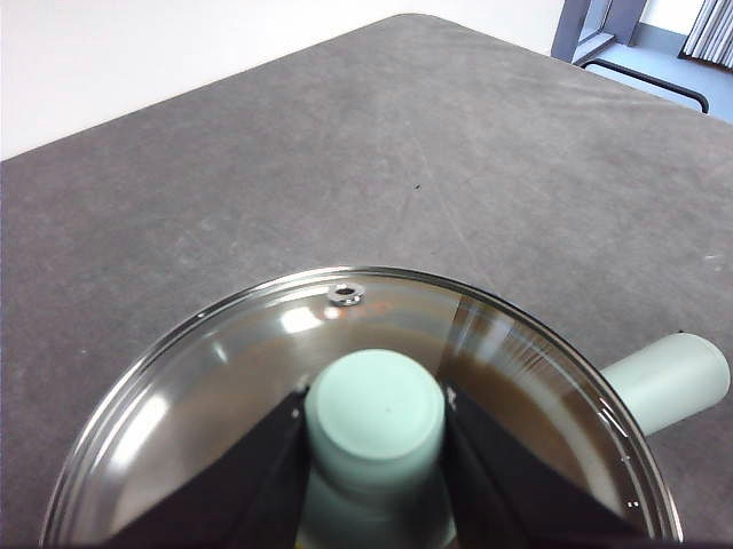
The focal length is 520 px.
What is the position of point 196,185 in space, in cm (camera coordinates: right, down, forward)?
(-15.8, -7.9, 46.2)

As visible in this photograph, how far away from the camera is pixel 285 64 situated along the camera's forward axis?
644mm

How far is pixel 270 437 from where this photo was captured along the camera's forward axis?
0.308 ft

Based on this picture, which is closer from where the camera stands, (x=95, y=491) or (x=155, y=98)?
(x=95, y=491)

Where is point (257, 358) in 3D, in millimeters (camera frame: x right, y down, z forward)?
(-40, 28, 177)

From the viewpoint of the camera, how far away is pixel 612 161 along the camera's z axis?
21.26 inches

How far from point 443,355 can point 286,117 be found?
0.439m

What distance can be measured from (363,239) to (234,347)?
26.1cm

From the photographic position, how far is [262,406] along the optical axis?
17.1 cm

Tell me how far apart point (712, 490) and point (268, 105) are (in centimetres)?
51.5

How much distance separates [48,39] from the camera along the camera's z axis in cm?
44.4

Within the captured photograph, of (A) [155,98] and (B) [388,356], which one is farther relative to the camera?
(A) [155,98]

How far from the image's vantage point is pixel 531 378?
6.75 inches

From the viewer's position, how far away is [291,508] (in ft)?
0.327

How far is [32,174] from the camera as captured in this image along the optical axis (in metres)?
0.458

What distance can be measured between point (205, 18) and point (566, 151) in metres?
0.403

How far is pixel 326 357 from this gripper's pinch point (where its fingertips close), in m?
0.058

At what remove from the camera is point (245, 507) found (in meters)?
0.076

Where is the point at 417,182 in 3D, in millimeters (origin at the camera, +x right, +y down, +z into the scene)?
(40, -88, 490)

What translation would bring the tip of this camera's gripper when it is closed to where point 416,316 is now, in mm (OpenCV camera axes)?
(14, -15, 65)

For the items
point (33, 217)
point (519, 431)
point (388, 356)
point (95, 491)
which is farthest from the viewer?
point (33, 217)

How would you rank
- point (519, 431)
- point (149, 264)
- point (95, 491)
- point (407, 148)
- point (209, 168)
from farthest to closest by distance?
point (407, 148), point (209, 168), point (149, 264), point (519, 431), point (95, 491)

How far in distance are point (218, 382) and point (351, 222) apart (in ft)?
0.938

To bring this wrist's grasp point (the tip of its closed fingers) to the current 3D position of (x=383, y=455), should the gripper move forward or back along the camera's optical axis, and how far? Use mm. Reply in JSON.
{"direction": "back", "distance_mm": 23}

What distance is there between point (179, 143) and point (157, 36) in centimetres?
11.3

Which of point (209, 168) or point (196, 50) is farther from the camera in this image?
point (196, 50)

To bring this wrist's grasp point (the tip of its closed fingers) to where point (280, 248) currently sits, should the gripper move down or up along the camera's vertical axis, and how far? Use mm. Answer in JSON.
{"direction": "up", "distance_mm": 51}
